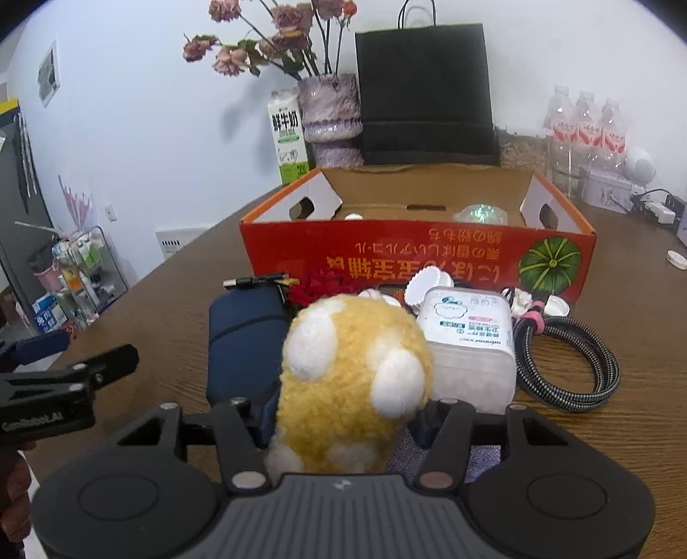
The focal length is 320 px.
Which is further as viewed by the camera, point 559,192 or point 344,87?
point 344,87

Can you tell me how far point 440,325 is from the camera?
183 mm

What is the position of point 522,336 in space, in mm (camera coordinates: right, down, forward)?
(124, 18, 198)

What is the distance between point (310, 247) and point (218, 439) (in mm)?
234

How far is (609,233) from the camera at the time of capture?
351 millimetres

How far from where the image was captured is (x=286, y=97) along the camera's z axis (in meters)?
0.597

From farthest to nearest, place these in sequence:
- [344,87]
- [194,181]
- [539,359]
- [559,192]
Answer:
[194,181], [344,87], [559,192], [539,359]

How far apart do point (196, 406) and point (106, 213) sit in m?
1.649

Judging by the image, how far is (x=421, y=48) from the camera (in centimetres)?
42.6

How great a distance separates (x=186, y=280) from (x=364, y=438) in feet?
1.205

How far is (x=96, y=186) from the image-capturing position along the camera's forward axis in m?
1.177

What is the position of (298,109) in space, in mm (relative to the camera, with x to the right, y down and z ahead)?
(-102, -448, 603)

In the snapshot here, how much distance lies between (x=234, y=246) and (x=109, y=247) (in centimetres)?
155.1

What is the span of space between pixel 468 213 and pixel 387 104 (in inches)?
15.54

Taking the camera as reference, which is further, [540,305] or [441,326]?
[540,305]

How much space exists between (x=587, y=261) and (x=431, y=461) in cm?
25.0

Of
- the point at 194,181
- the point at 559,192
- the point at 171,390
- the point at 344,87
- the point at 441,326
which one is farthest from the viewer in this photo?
the point at 194,181

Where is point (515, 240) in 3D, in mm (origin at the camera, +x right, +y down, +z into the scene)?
(136, -56, 224)

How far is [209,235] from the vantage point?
504 millimetres

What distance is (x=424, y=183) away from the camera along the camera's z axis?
0.435 meters

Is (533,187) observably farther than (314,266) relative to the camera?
Yes

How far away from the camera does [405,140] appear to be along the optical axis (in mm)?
550

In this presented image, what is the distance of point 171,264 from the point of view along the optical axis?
0.438m
